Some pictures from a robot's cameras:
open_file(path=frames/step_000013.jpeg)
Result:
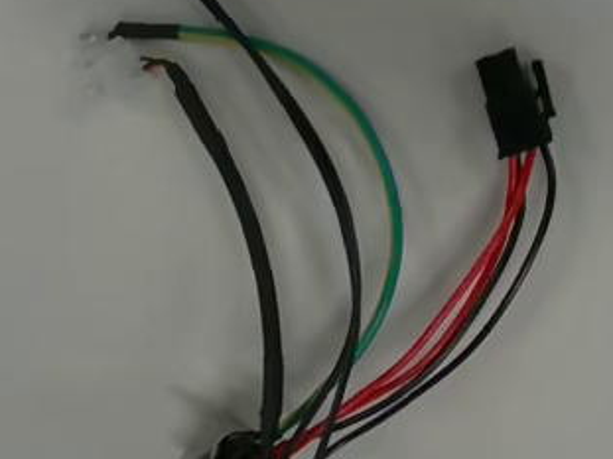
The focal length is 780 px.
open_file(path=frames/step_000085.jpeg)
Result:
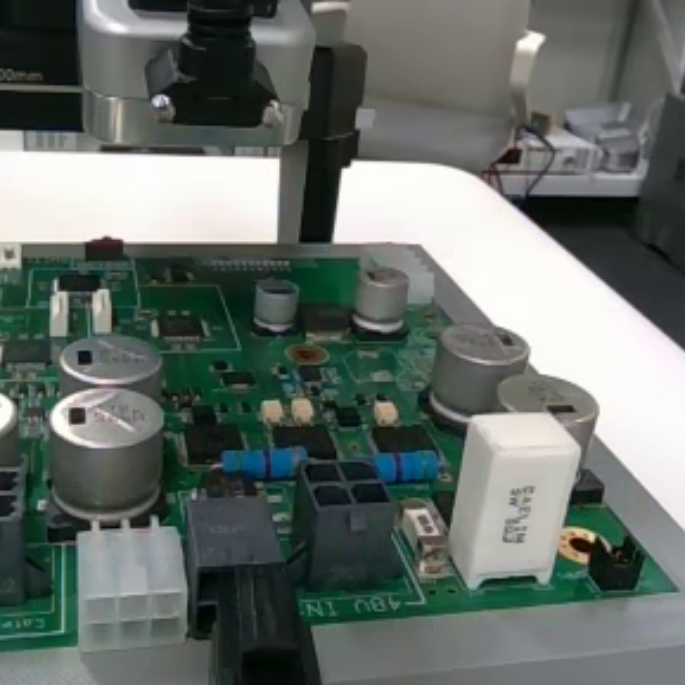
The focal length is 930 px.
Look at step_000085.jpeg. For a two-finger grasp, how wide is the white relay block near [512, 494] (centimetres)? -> 1.6 cm
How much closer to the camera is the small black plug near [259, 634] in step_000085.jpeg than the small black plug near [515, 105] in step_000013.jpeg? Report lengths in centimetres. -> 7.0 cm
